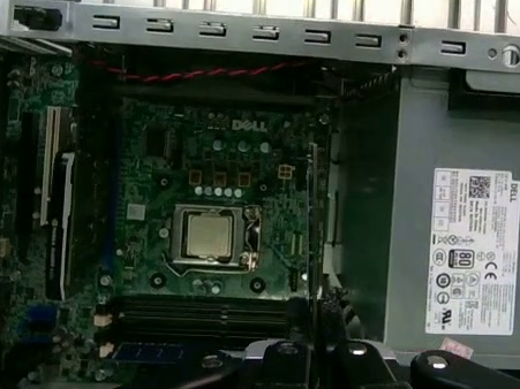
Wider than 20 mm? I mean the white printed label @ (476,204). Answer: Yes
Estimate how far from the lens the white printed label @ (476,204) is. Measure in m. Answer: Approximately 0.214 m.
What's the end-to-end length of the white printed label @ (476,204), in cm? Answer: 7.7 cm end to end.
